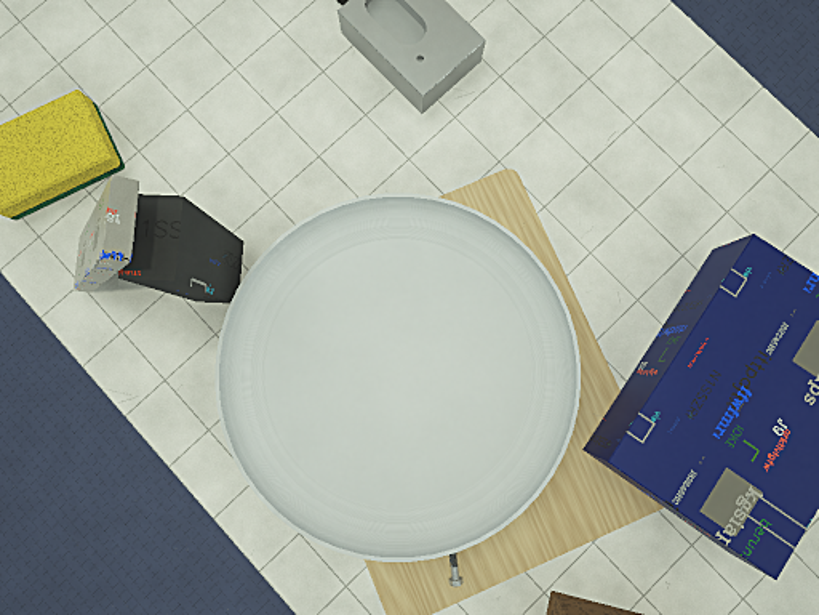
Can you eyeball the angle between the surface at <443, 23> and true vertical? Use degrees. approximately 90 degrees
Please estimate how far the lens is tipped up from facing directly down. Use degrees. approximately 6 degrees
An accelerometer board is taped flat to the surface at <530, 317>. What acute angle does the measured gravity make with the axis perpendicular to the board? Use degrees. approximately 21 degrees
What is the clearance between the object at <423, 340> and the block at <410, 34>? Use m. approximately 0.078 m
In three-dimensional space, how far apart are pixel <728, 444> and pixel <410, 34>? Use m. approximately 0.388 m
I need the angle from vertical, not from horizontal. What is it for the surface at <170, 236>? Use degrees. approximately 88 degrees
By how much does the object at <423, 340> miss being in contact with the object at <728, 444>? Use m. approximately 0.021 m
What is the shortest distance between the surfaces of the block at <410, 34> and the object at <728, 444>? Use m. approximately 0.246 m
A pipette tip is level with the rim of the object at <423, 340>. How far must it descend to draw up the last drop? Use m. approximately 0.024 m
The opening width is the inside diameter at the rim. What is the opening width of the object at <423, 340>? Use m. approximately 0.263 m
